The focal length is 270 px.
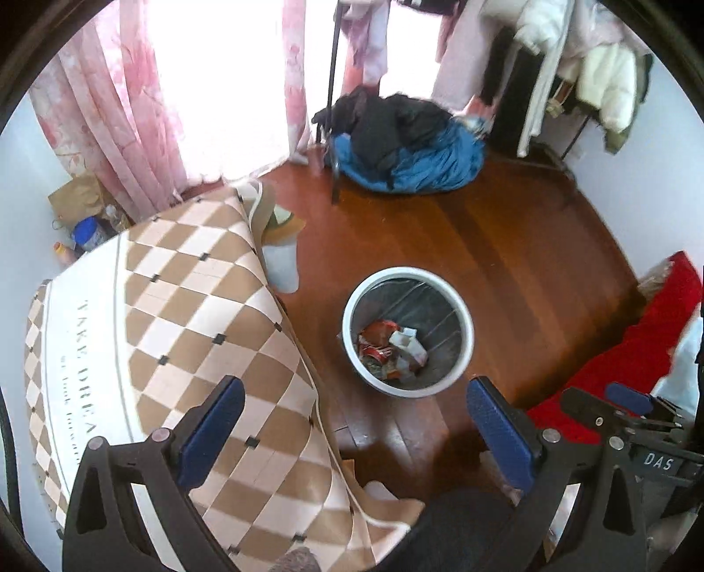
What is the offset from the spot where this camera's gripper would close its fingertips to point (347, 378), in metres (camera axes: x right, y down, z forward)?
(-0.017, 0.179, 0.569)

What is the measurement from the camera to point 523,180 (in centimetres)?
115.6

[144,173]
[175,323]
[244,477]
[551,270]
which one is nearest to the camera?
[244,477]

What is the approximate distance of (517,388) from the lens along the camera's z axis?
71.1 centimetres

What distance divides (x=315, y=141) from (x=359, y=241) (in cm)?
61.5

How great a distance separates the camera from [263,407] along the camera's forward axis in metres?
0.251

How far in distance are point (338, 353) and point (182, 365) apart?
0.496m

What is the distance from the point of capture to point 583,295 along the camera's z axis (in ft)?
2.907

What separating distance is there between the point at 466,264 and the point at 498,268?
137 mm

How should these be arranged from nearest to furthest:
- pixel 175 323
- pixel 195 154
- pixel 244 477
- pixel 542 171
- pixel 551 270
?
pixel 244 477
pixel 175 323
pixel 195 154
pixel 551 270
pixel 542 171

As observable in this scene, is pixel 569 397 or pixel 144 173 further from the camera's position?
pixel 144 173

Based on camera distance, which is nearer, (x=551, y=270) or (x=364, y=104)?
(x=364, y=104)

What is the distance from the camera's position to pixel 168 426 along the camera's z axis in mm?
226

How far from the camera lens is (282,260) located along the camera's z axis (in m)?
0.629

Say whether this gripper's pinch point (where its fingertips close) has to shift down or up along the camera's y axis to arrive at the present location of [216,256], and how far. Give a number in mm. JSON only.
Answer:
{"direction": "up", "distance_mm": 90}

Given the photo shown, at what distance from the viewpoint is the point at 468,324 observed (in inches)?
19.23

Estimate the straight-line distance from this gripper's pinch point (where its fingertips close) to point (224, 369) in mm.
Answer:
198

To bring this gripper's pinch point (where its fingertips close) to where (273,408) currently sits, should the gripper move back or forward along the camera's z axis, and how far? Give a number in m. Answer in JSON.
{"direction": "forward", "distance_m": 0.121}

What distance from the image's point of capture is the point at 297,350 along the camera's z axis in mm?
337

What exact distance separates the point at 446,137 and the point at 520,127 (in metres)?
0.288

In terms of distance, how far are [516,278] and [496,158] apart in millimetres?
626

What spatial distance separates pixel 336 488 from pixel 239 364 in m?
0.173

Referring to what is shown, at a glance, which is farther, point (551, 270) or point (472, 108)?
point (472, 108)

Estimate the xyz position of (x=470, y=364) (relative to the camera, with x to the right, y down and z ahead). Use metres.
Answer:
(0.346, 0.197, 0.737)

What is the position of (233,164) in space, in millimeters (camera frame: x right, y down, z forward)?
(-447, -496, 838)

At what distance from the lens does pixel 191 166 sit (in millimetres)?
842

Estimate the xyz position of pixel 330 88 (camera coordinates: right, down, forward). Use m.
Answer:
(-0.078, -0.697, 0.696)
